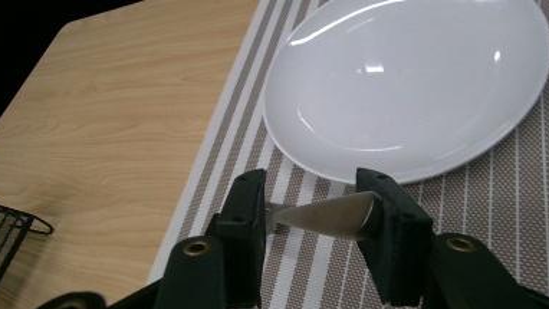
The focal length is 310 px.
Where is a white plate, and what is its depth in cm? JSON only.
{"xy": [406, 82], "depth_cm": 23.9}
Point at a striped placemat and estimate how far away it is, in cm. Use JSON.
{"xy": [513, 200], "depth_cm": 17.9}
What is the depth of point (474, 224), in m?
0.181
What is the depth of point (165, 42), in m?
0.423
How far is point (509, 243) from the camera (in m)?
0.171
